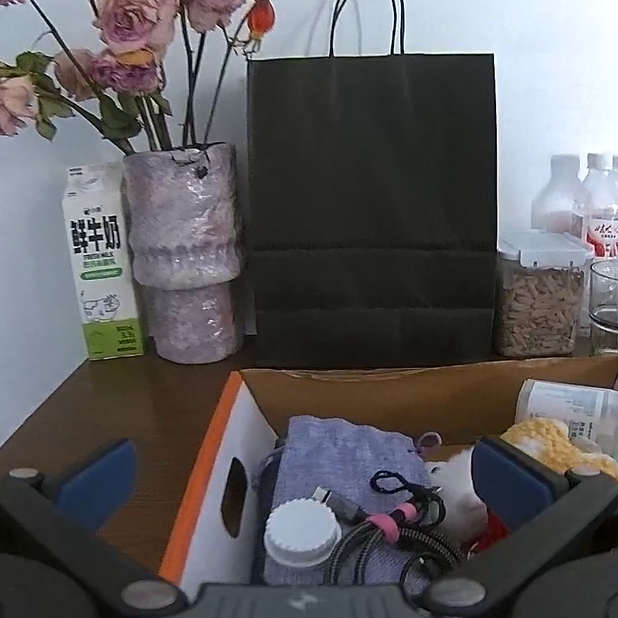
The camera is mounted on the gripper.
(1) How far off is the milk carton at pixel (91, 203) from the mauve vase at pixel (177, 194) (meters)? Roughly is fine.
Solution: 0.12 meters
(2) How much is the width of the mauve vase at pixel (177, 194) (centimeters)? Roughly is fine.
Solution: 12 centimeters
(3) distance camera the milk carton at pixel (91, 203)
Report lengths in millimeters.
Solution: 558 millimeters
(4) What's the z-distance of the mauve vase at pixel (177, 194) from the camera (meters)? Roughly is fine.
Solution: 0.52 meters
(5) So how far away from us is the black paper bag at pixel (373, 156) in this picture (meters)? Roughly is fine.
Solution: 0.50 meters
